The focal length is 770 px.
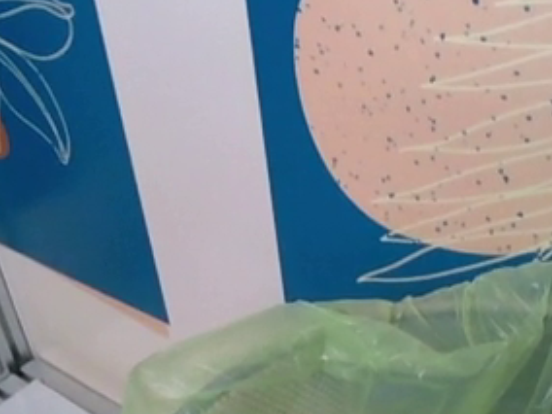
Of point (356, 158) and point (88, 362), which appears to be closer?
point (356, 158)

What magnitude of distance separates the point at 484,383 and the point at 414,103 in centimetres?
12.9

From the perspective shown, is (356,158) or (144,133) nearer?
(356,158)

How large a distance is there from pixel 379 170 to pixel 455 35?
83 mm

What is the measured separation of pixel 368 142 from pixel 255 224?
0.364 feet

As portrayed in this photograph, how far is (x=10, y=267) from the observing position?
0.737 metres

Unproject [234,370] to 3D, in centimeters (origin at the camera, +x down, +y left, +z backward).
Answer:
(6.5, 1.7, -30.0)

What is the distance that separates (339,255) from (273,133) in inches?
3.07

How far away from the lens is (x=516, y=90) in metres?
0.320

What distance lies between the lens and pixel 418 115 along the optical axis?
1.167 feet

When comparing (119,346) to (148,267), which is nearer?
(148,267)

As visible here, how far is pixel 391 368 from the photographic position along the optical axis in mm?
310

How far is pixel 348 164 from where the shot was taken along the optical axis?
1.302 feet

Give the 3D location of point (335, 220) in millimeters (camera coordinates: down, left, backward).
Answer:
(8, -32, -422)

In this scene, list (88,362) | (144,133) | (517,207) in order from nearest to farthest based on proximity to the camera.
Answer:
1. (517,207)
2. (144,133)
3. (88,362)

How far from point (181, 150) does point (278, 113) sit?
0.092 metres

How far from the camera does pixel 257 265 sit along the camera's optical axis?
0.484 meters

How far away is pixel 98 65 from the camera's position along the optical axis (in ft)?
1.626

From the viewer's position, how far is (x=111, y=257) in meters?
0.599

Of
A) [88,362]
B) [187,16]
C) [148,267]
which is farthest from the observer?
[88,362]

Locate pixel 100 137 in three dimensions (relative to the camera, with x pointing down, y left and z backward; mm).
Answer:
(-48, 122, -532)

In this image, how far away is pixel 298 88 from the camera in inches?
15.58

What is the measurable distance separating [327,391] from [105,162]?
29.1cm
